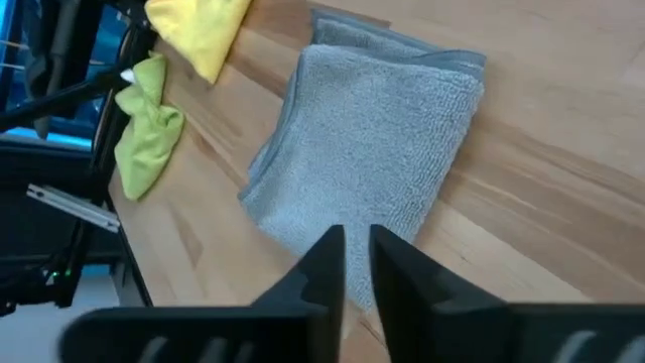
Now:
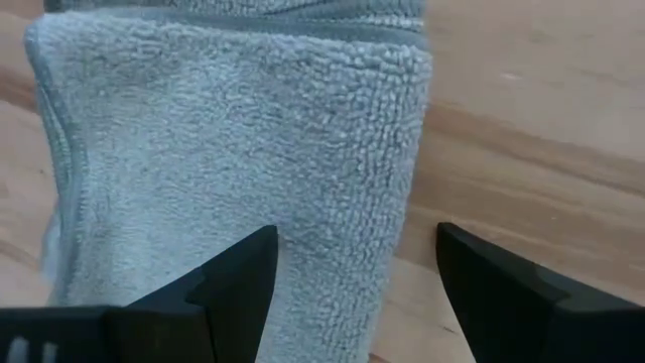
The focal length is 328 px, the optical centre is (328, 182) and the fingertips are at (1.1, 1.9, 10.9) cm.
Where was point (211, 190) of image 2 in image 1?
[352, 138]
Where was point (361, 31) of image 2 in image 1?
[448, 65]
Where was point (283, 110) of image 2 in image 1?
[402, 100]
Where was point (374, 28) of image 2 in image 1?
[454, 65]
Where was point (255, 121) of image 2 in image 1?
[387, 106]
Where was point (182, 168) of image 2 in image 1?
[342, 126]
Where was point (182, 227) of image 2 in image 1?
[329, 158]
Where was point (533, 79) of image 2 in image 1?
[542, 109]
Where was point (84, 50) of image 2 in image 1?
[321, 61]
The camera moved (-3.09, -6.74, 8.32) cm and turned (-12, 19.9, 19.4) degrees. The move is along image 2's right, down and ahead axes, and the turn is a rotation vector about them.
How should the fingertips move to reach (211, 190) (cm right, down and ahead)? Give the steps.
Same point in image 1: (352, 138)
Lens distortion: small
Without the rotation = (352, 138) rotated by (12, -19.9, -19.4) degrees = (205, 76)
Disparity in y = 76 - 190 = -114 px
Pixels from centre = 76 - 182 = -106 px
Depth = (focal length * move down - pixels from centre * move ahead) / disparity = (328 * (-6.74) - (-106) * 8.32) / (-114) = (-2210.72 - (-881.92)) / (-114) = -1328.8 / (-114) = 11.7 cm
Right of the camera = (x - centre x) * depth / focal length = (211 - 328) * 11.7 / 328 = -4.2 cm
Down from the camera = (y - centre y) * depth / focal length = (190 - 182) * 11.7 / 328 = 0.3 cm
Offset = (right, down, depth) - fingertips = (-4.2, 0.3, 11.7) - (1.1, 1.9, 10.9) = (-5.3, -1.6, 0.8) cm
Would the fingertips close on that exact spot? no
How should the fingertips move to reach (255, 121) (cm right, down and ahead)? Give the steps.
Same point in image 1: (387, 106)
Lens distortion: small
Without the rotation = (387, 106) rotated by (12, -19.9, -19.4) degrees = (230, 31)
Disparity in y = 31 - 121 = -90 px
Pixels from centre = 31 - 182 = -151 px
Depth = (focal length * move down - pixels from centre * move ahead) / disparity = (328 * (-6.74) - (-151) * 8.32) / (-90) = (-2210.72 - (-1256.32)) / (-90) = -954.4 / (-90) = 10.6 cm
Right of the camera = (x - centre x) * depth / focal length = (255 - 328) * 10.6 / 328 = -2.4 cm
Down from the camera = (y - centre y) * depth / focal length = (121 - 182) * 10.6 / 328 = -2.0 cm
Offset = (right, down, depth) - fingertips = (-2.4, -2.0, 10.6) - (1.1, 1.9, 10.9) = (-3.5, -3.9, -0.3) cm
Would the fingertips close on that exact spot? no
